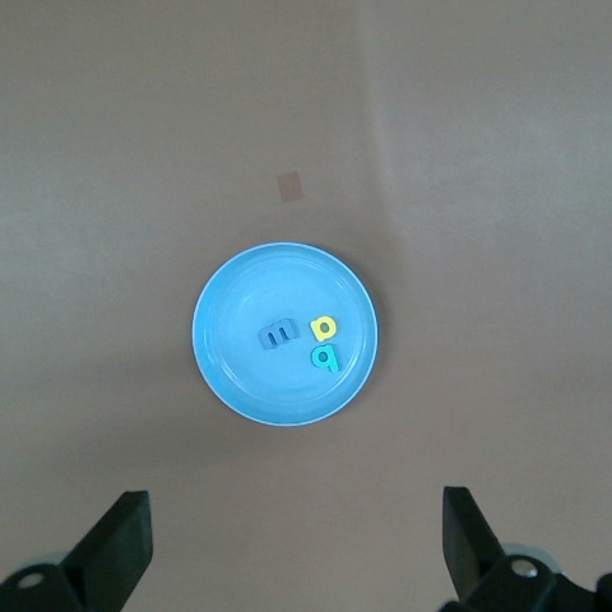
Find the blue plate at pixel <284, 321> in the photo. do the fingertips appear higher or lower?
lower
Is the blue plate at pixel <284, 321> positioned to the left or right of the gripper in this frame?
left
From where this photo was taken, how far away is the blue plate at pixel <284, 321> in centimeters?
54.0 centimeters
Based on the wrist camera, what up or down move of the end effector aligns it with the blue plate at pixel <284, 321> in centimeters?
up by 1.8 centimeters
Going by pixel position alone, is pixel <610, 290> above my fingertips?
yes
